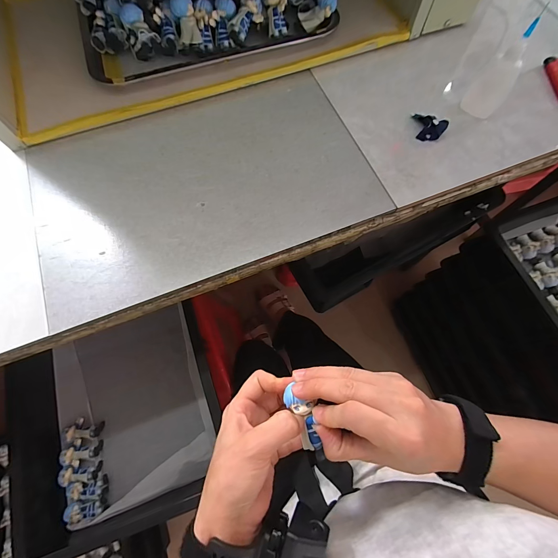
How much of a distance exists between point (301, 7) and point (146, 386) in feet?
2.148

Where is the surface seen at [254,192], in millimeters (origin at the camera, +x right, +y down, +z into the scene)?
(-30, -104, 362)

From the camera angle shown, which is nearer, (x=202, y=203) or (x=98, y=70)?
(x=202, y=203)

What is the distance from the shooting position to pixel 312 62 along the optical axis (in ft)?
1.416

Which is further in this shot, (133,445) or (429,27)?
(133,445)

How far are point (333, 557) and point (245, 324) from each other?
81.3 centimetres

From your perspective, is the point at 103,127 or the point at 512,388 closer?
the point at 103,127

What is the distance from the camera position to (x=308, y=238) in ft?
1.116

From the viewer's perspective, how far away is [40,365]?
52.7 cm

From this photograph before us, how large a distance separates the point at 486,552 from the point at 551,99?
0.528 metres

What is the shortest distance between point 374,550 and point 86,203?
1.450 ft

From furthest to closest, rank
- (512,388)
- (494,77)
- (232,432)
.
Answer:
(512,388), (494,77), (232,432)

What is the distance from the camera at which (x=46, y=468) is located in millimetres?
487

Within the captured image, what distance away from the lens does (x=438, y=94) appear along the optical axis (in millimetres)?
401

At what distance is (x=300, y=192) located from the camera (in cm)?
36.3

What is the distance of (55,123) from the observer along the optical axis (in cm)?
39.0

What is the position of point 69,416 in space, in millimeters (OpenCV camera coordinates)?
(-371, 244, 531)

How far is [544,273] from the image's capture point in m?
0.585

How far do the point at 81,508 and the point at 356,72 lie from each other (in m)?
0.780

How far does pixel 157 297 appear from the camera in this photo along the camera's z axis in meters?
0.321

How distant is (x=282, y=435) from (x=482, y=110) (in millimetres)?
455

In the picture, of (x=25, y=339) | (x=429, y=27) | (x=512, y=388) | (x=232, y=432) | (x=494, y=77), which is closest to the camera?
(x=232, y=432)

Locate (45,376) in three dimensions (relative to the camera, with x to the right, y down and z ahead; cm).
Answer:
(-41.4, 17.2, 53.2)
